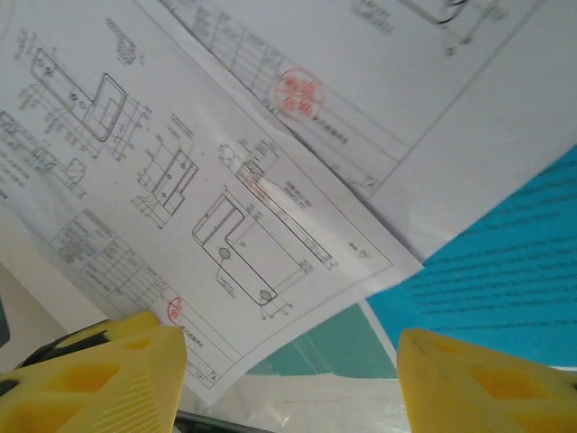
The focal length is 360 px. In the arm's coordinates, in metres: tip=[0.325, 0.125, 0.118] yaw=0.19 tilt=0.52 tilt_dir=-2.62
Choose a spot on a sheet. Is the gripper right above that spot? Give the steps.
Sheet: at (181, 209)
Where the gripper would land: (395, 176)
Error right in the picture ≈ -0.131 m
Error up in the picture ≈ -0.054 m
Picture right, in the arm's axes = (cos(yaw), sin(yaw)) = (cos(0.19), sin(0.19)) = (0.982, 0.189)
Picture up, in the arm's axes = (-sin(yaw), cos(yaw)) = (-0.189, 0.982)
Move = error right * picture right + error up * picture up = -0.131 * (0.982, 0.189) + (-0.054) * (-0.189, 0.982) = (-0.118, -0.078) m
Goal = tip + move = (0.325, 0.125) + (-0.118, -0.078) = (0.207, 0.047) m
Length of the move = sqrt((-0.118)^2 + (-0.078)^2) = 0.141 m
Lined up (within 0.02 m)? 0.141 >= 0.02, so no
